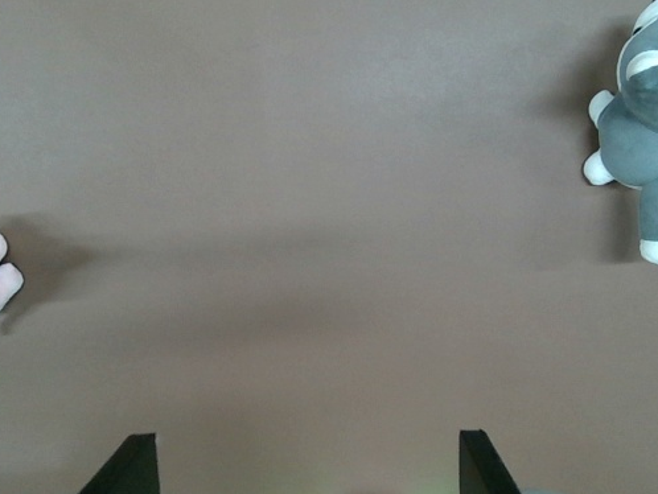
(1) What's the camera depth reading for pixel (420,406)? A rough figure will do. Tell me briefly.
Solution: Roughly 70 cm.
(2) distance camera pixel (591,200)
A rough figure will do. Tell me briefly.
Solution: Somewhere near 64 cm.
(3) Estimate depth: pixel (151,86). A rough figure will do. Tell me briefly.
Solution: Estimated at 64 cm.
(4) Could you tell me how far apart pixel (591,200) and pixel (426,423) really are? A rough figure will do. Tell me briefly.
Solution: 37 cm or so.
(5) Tell me the distance between the camera and pixel (94,225). A rough figure will do. Tell me briefly.
Solution: 68 cm from the camera.
(6) What's the distance to pixel (401,407) from the camera position? A rough figure will do. Tell me briefly.
Solution: 71 cm from the camera.
(7) Is pixel (426,423) less than 100 cm from the camera?
Solution: yes
